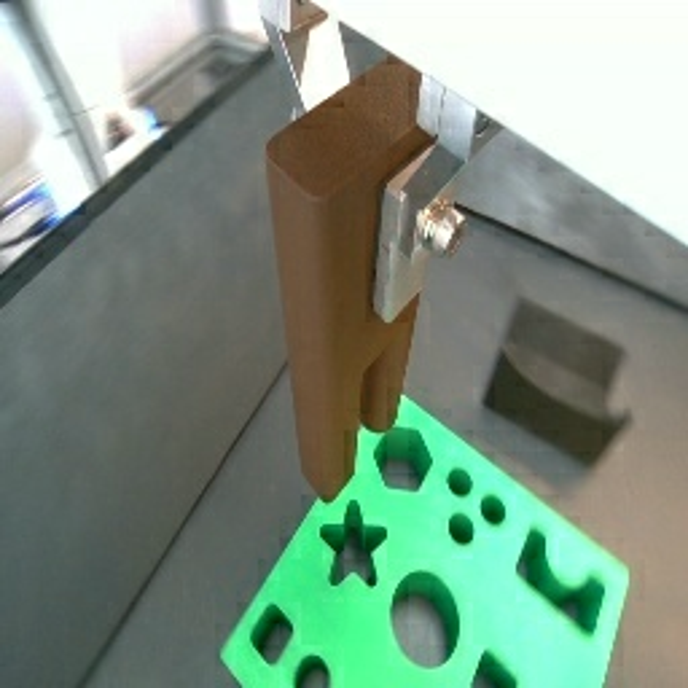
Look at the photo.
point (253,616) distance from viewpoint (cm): 32.4
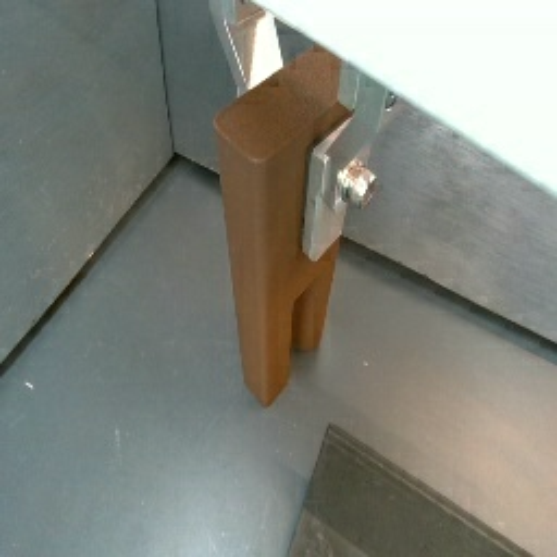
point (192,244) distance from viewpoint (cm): 28.3
